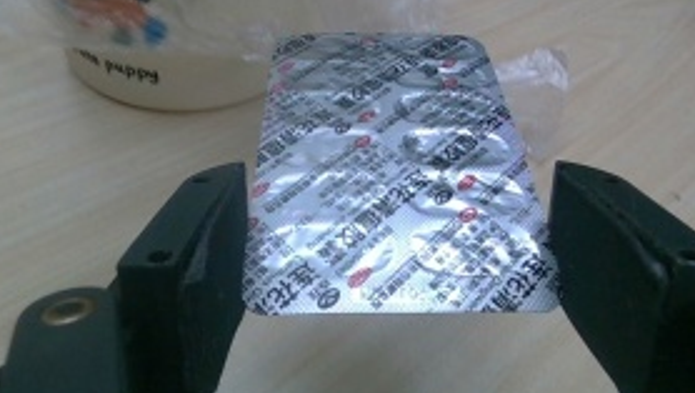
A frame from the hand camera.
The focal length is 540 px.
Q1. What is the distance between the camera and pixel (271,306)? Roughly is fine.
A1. Around 9cm.

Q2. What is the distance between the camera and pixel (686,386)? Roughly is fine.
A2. Around 7cm.

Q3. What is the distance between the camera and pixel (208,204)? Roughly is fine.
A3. Around 8cm.

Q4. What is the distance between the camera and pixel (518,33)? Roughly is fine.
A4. Around 33cm.

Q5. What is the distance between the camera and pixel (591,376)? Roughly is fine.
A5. Around 19cm.

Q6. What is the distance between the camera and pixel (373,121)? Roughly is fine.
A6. Around 12cm.

